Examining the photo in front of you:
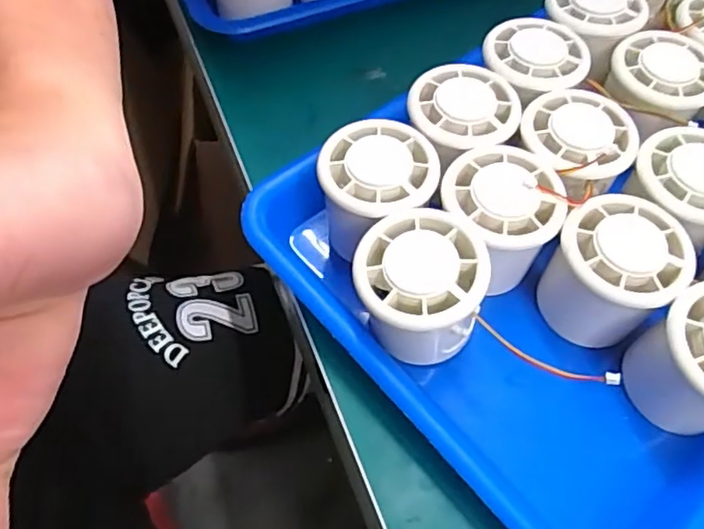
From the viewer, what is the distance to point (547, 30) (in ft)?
1.13

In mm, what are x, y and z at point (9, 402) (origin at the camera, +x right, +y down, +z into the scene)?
(-79, 32, 143)

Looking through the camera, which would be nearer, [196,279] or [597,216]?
[597,216]

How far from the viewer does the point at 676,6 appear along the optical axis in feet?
1.22

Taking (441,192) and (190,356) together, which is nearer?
(441,192)

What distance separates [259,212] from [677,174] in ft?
0.67

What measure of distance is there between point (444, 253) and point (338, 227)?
0.184 feet

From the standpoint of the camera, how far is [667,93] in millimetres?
325

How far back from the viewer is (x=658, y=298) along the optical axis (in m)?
0.26

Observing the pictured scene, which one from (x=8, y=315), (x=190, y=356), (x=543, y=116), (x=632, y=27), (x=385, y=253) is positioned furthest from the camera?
(x=190, y=356)

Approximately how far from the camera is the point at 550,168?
0.29 metres

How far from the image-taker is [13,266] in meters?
0.11

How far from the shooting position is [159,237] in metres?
0.90

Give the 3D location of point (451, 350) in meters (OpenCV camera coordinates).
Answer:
(0.046, 0.040, 0.289)

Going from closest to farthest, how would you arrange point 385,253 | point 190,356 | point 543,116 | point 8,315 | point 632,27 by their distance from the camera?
point 8,315, point 385,253, point 543,116, point 632,27, point 190,356

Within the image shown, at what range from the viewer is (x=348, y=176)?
0.951 feet

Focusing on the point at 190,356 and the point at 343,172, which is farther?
the point at 190,356

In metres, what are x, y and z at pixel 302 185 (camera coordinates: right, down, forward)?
(-0.026, -0.042, 0.329)

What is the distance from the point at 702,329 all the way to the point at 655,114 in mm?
134

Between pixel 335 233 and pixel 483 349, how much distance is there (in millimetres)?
91

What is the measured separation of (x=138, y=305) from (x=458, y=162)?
1.049ft

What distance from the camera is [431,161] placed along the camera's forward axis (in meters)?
0.30

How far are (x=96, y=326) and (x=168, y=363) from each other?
0.07 meters
